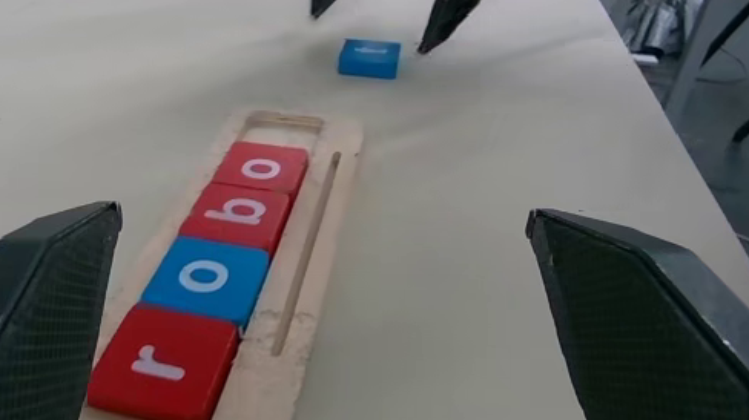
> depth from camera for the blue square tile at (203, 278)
Close to 0.189 metres.
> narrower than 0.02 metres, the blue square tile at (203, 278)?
nope
